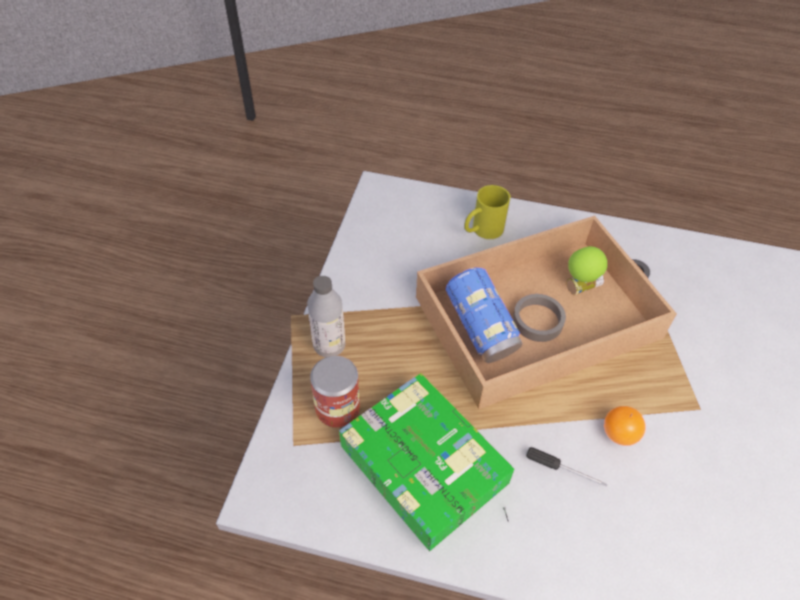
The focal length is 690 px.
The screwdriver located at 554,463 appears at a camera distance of 1086 millimetres.
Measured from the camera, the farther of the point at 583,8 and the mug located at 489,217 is the point at 583,8.
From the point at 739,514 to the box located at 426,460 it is 490 millimetres.
